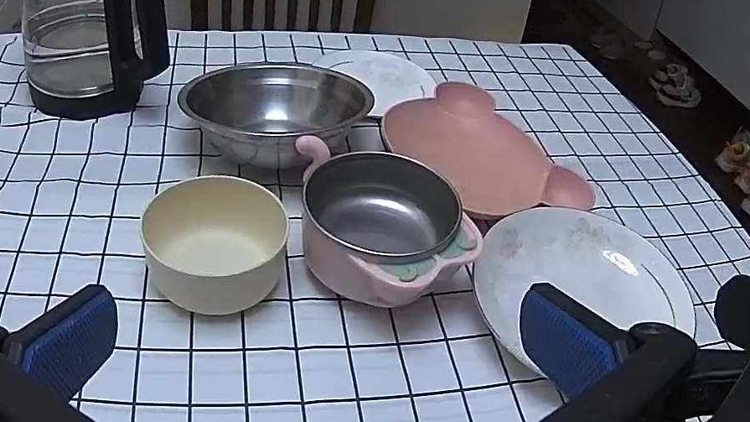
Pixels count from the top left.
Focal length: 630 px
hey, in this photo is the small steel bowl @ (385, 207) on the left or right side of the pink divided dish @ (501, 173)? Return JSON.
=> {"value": "left"}
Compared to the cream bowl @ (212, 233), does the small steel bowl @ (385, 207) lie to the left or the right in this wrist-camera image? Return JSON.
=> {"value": "right"}
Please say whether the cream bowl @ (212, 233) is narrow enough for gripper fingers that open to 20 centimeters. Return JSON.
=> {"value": true}
